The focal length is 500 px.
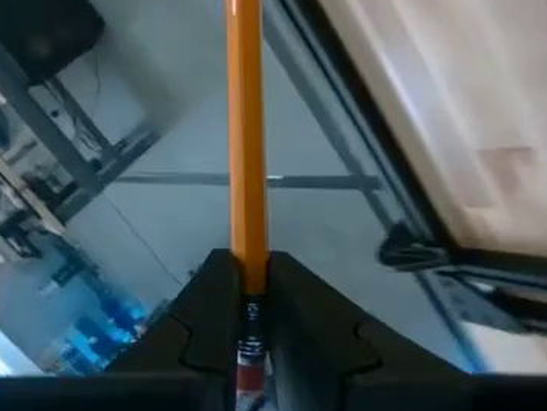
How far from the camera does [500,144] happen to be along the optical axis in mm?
344

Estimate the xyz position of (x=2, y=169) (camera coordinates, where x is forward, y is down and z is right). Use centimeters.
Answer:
(217.3, -16.7, -126.9)

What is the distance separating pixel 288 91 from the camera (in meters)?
1.816

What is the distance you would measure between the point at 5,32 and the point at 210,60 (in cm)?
88.0

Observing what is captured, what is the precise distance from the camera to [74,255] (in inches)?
139.46

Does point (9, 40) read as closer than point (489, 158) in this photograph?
No

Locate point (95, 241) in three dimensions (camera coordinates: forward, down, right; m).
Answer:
(3.462, 0.261, -1.284)

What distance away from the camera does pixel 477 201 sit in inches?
15.58

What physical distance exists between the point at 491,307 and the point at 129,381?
44.8 cm

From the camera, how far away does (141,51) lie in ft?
7.303

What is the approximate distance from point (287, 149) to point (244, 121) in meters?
1.998

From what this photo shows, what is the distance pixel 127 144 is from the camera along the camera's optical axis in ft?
8.794

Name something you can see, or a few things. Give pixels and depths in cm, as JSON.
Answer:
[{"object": "orange pencil", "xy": [245, 74], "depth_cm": 9.6}]

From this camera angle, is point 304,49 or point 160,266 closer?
point 304,49

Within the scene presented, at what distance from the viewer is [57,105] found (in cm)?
244.3

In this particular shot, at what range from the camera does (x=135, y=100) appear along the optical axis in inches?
101.93

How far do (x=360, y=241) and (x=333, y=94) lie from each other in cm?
187.0

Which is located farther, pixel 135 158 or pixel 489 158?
pixel 135 158
